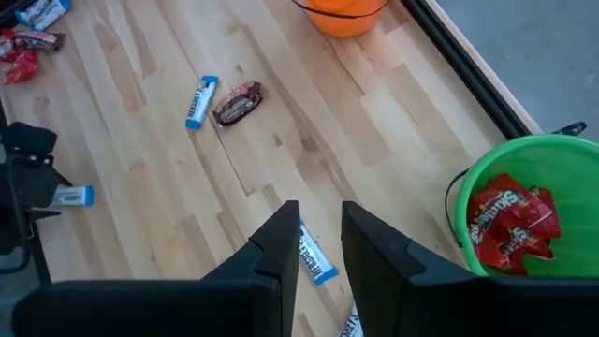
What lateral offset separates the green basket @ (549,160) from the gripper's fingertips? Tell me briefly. 10 inches to the right, approximately.
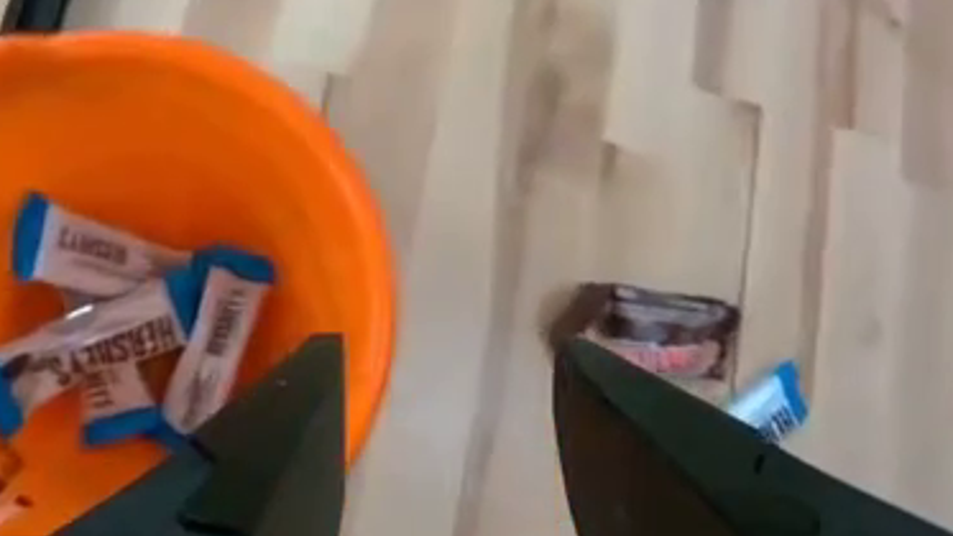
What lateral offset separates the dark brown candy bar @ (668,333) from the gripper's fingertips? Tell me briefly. 5 inches to the right, approximately.
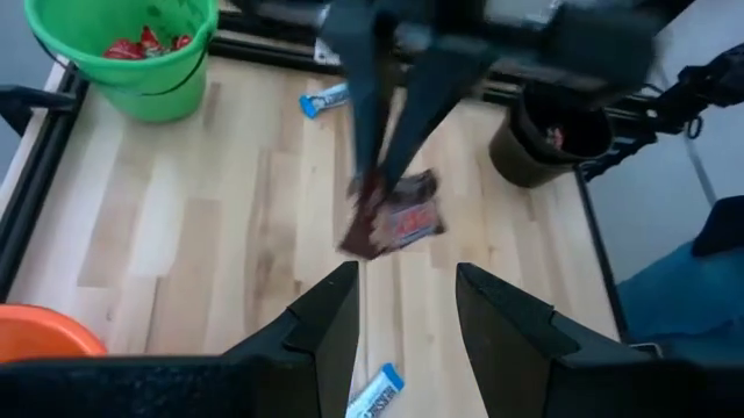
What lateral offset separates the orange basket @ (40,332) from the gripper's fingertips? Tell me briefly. 10 inches to the left, approximately.
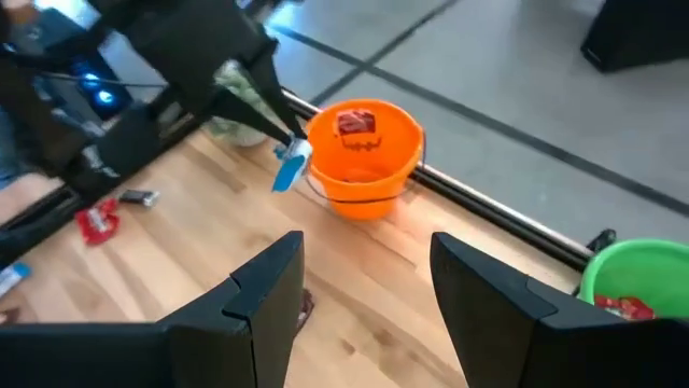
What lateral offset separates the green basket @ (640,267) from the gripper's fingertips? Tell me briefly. 13 inches to the right, approximately.
